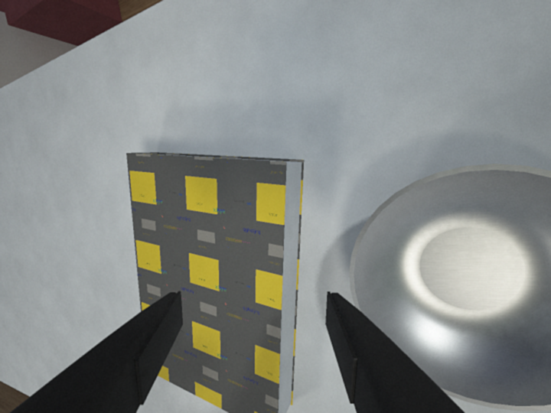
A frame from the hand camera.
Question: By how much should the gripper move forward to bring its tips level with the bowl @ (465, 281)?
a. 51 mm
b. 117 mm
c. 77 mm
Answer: a

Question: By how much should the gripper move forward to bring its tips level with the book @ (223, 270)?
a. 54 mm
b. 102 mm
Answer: b

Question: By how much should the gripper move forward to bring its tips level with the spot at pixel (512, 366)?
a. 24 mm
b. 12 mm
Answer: a

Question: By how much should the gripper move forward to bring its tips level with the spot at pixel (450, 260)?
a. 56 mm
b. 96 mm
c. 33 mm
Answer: a

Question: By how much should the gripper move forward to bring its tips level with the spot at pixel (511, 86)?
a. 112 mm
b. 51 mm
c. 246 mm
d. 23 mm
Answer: b

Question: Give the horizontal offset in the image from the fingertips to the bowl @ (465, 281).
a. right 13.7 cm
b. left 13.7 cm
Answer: a

